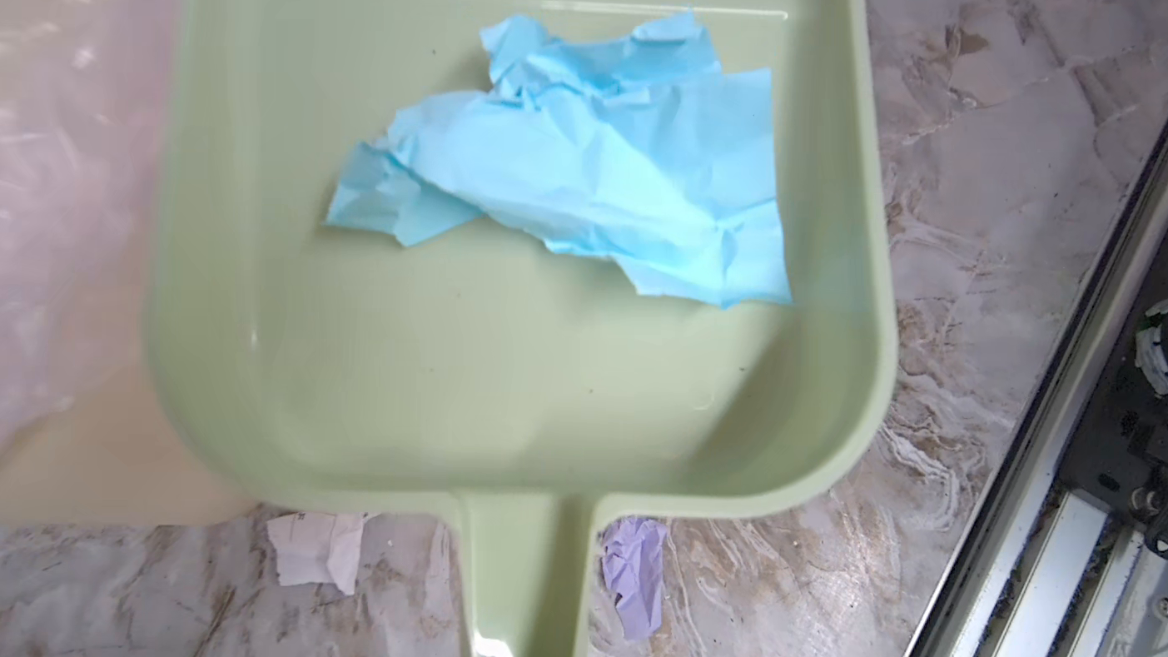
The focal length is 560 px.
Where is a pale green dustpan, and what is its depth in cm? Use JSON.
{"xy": [464, 377], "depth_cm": 11.2}
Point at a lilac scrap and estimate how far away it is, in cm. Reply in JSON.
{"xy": [630, 561], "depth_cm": 32.2}
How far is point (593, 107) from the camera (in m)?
0.11
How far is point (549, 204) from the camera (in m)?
0.11
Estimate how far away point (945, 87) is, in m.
0.38
